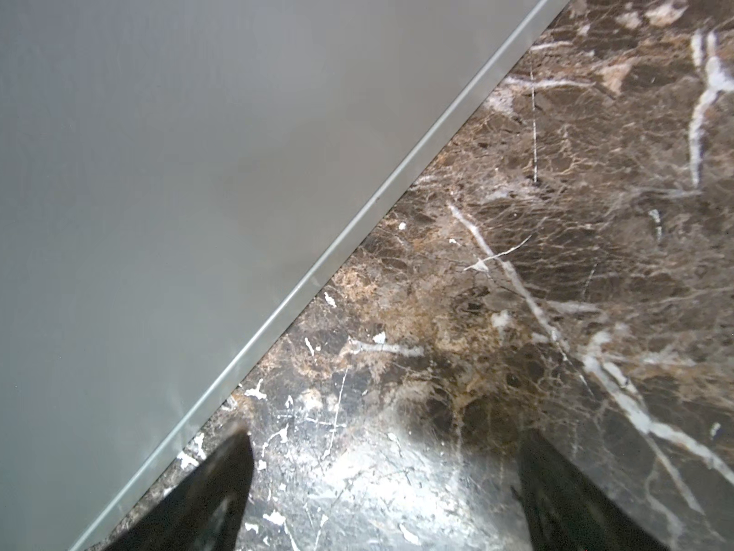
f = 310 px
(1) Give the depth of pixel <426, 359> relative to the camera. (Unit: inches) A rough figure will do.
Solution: 6
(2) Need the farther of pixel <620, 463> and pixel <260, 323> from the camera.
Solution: pixel <260, 323>
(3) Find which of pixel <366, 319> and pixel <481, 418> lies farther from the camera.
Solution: pixel <366, 319>
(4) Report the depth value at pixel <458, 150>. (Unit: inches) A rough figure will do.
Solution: 7
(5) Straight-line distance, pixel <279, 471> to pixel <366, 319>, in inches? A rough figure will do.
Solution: 4
